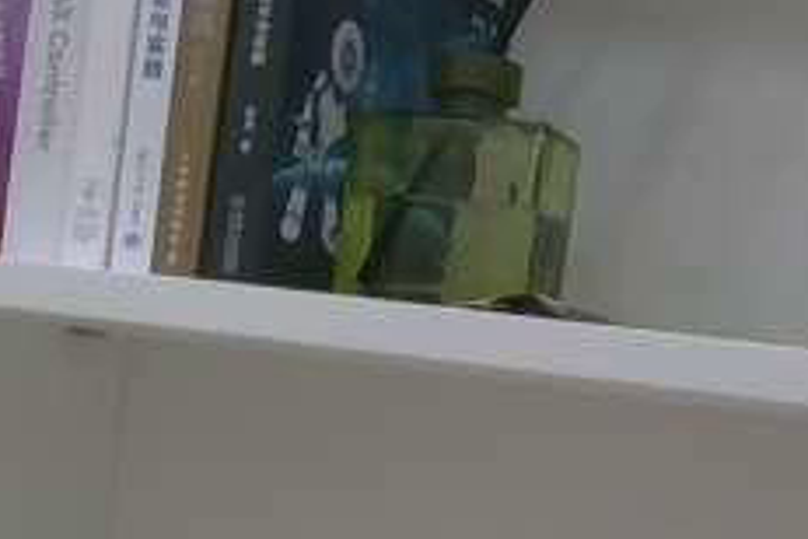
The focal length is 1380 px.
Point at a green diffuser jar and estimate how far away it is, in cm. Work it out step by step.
Position in the image: (456, 190)
Edge pixels: (351, 165), (576, 192)
Apparent size = √((576 - 351)² + (192 - 165)²) = 227 px
Real size ≈ 9.7 cm
Distance from the camera = focal length × real size / apparent size = 1380 × 9.7 / 227 = 59.0 cm
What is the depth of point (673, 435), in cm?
68.6
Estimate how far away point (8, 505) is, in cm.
65.9
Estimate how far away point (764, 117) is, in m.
0.681
